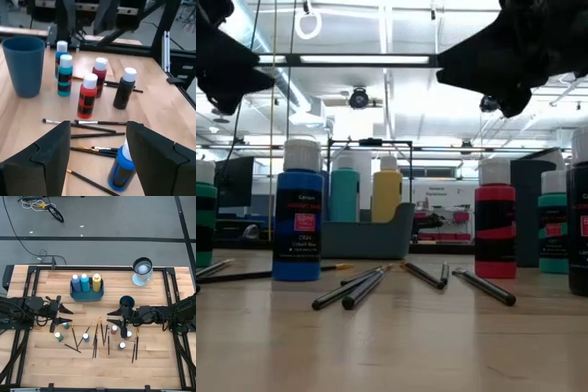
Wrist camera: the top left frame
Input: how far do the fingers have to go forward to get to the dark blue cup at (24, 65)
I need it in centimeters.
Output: 25 cm forward.
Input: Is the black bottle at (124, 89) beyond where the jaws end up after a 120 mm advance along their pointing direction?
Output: Yes.
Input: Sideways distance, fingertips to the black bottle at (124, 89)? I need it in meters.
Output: 0.08 m right, roughly.
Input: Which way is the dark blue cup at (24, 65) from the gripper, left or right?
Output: Easy: left.
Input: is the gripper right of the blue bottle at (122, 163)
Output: No.
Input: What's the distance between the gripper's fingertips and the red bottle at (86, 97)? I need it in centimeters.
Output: Around 24 cm, I'd say.
